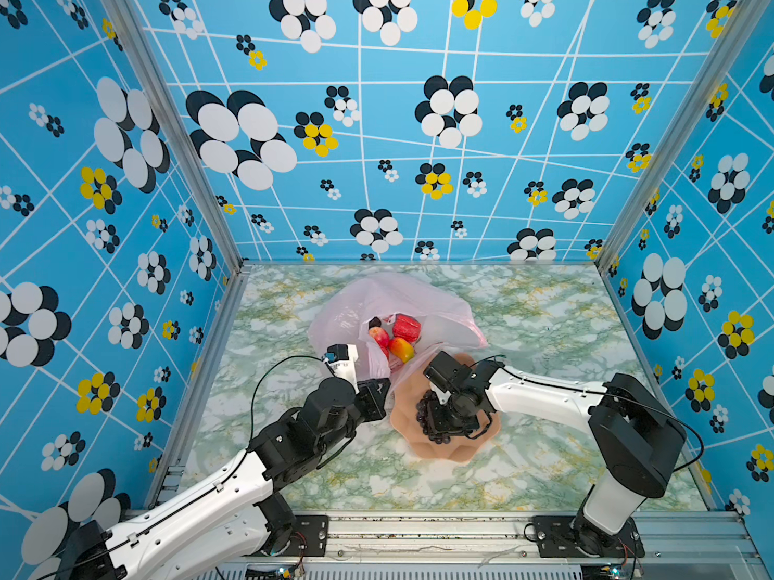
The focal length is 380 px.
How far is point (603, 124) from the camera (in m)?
0.925
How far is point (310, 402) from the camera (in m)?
0.547
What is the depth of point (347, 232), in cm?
118.5
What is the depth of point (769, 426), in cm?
71.6
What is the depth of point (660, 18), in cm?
76.4
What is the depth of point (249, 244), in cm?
121.9
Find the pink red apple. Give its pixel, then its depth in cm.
(378, 334), 99.6 cm
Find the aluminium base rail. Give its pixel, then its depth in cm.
(368, 552), 73.6 cm
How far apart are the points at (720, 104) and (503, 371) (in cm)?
76.3
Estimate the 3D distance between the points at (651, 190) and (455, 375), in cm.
76.9
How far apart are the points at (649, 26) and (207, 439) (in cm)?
128.7
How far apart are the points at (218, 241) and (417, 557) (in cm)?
99.5
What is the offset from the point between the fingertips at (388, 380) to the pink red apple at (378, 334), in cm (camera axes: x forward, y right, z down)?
23.8, -3.0, -6.9
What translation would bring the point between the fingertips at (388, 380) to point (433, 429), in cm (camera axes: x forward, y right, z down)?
0.5, 9.1, 9.8
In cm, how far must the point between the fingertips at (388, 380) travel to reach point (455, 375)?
13.6
